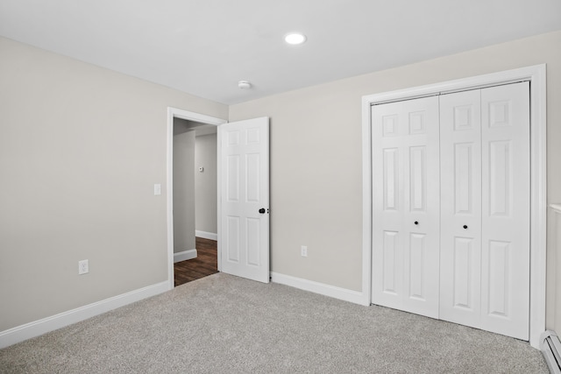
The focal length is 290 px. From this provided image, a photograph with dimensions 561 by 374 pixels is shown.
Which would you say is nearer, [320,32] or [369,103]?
[320,32]

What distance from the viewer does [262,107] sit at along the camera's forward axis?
3.73 m

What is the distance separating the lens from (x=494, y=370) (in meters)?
1.94

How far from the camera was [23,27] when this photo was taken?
2.05 meters

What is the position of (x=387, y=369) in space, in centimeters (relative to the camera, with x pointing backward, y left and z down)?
(-196, -71, 122)

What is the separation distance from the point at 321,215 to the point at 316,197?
0.21 m

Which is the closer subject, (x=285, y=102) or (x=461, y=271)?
(x=461, y=271)

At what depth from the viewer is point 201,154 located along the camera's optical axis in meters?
6.60

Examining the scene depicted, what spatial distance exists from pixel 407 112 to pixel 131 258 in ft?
10.1

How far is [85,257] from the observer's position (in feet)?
8.77

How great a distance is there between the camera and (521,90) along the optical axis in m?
2.25

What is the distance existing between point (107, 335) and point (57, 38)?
2.35m

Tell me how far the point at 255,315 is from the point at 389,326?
1.19m

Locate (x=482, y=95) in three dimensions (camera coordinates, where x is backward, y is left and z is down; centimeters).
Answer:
(-239, -165, -75)

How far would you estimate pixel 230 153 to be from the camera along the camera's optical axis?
3.90 meters

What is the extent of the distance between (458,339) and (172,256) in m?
2.90

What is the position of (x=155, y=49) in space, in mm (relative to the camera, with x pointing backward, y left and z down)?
(-2387, 1018, -1121)

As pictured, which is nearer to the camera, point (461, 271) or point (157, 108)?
point (461, 271)

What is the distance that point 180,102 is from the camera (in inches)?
136

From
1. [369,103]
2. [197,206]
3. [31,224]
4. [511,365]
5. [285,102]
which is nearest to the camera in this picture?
[511,365]

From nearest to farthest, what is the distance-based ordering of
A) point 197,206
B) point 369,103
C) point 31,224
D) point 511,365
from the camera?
point 511,365
point 31,224
point 369,103
point 197,206

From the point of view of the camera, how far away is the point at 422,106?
265cm

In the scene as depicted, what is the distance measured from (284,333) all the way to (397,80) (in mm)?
2489
